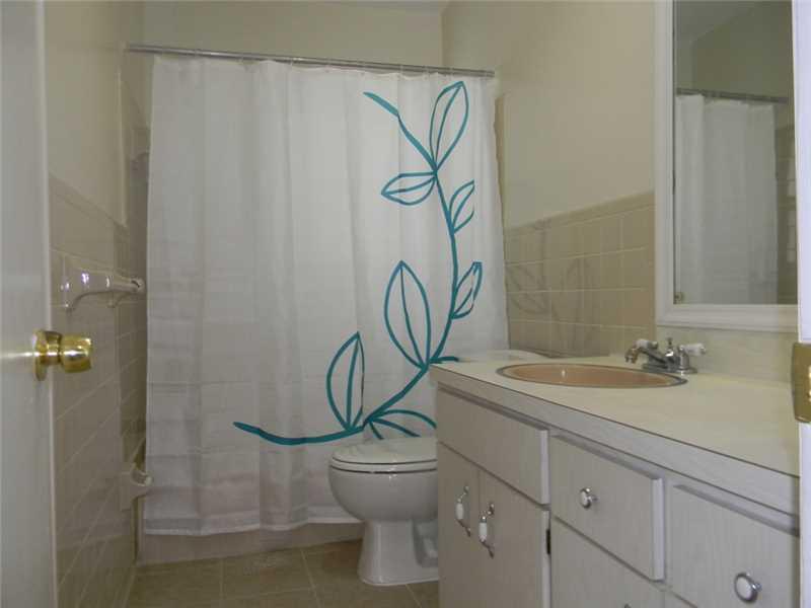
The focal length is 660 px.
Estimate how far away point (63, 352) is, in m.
0.815
